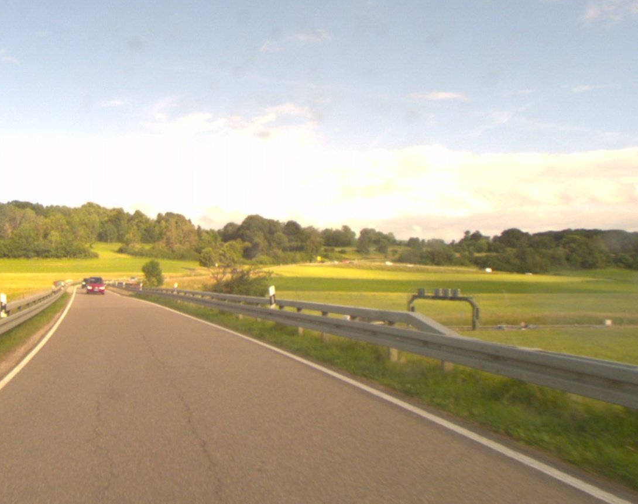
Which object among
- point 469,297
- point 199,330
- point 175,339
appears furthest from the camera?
point 469,297

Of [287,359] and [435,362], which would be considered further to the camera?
[287,359]

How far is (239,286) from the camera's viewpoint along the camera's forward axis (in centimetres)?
5047

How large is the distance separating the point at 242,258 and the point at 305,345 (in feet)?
139

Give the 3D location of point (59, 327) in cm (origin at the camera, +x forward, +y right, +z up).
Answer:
(1613, -862, -245)

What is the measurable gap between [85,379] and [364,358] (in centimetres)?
471

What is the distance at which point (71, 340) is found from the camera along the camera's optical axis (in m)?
12.8

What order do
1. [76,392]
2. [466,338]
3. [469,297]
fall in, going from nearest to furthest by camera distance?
[76,392] → [466,338] → [469,297]

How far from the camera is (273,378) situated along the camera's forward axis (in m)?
8.74

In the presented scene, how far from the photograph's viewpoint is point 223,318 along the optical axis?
1892 cm

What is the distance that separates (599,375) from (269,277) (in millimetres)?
24300

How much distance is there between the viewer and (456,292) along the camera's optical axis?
88.8m

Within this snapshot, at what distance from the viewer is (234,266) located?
5183 centimetres

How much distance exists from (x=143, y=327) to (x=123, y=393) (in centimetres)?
964

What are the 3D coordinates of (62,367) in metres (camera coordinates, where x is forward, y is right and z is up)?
(8.89, -4.71, -2.12)

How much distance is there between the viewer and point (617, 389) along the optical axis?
37.4 metres

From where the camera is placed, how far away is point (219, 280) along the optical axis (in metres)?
52.5

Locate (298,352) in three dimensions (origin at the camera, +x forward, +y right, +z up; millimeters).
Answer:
(11097, -539, -2023)

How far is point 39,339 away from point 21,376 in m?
5.82

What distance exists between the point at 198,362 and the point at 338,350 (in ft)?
8.62

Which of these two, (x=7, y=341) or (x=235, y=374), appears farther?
(x=7, y=341)

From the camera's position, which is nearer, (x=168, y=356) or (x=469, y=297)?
(x=168, y=356)

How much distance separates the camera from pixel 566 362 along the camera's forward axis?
45.7 metres
